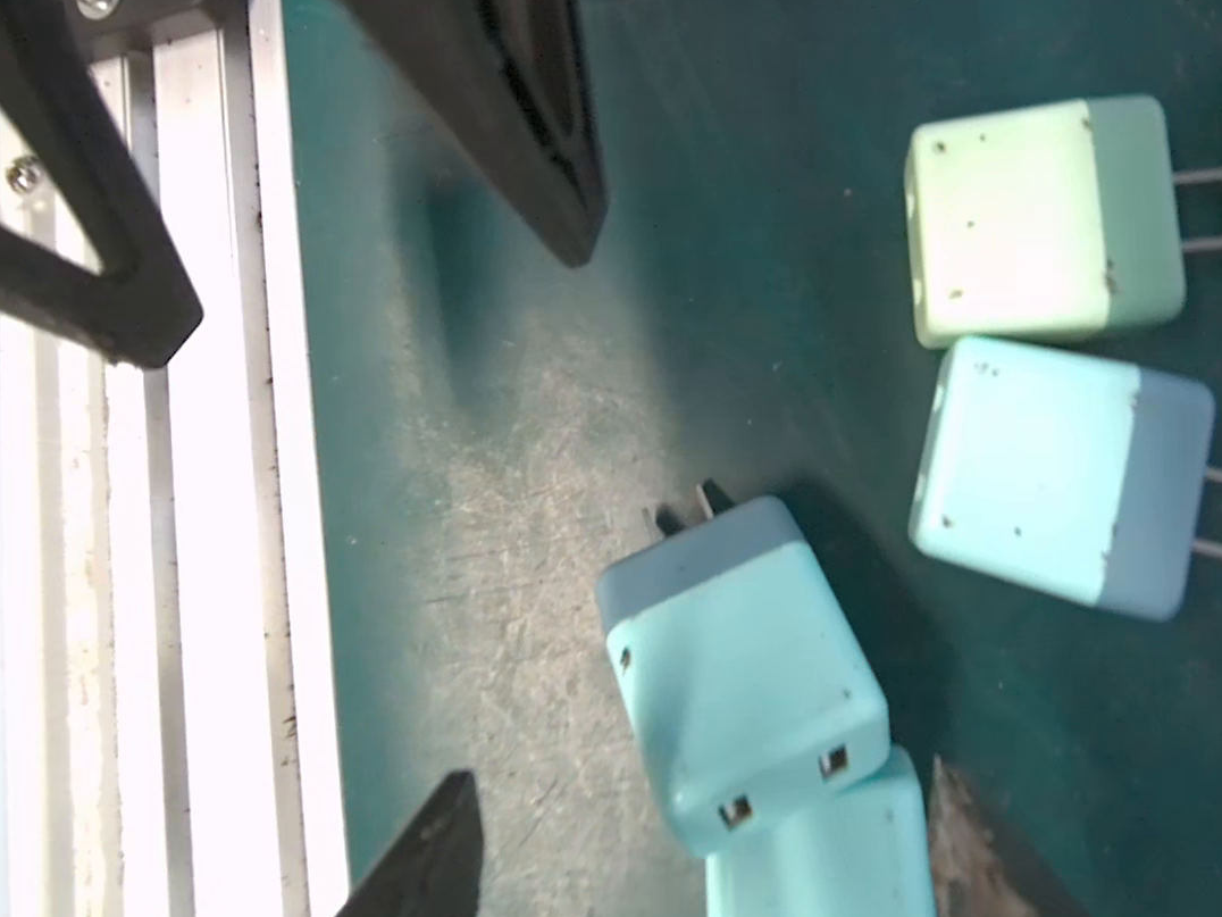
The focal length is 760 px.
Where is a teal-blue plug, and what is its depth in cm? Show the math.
Location: (753, 699)
Edge pixels: (631, 724), (845, 621)
Size in pixels = √((845 − 631)² + (724 − 621)²) = 237 px
True size ≈ 4.0 cm
Distance = focal length × true size / size in pixels = 760 × 4.0 / 237 = 12.8 cm
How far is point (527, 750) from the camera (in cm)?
17.3
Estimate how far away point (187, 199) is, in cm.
20.4
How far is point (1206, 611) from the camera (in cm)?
15.5
